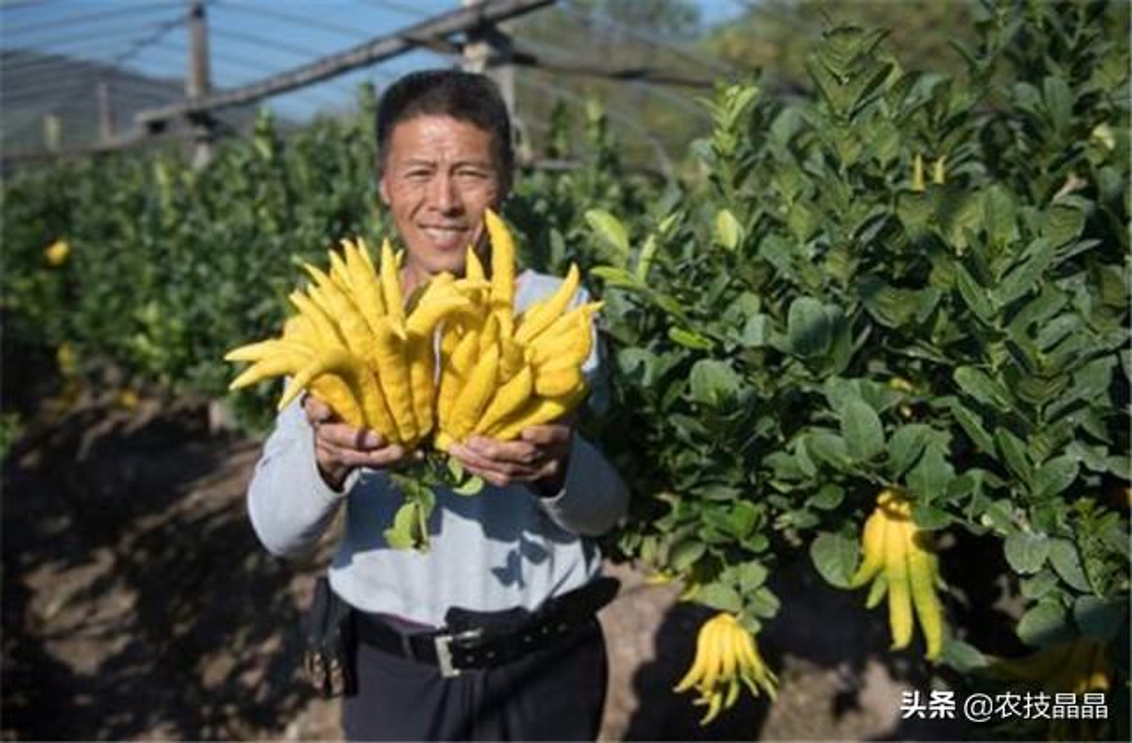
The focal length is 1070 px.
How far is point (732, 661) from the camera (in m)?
1.698
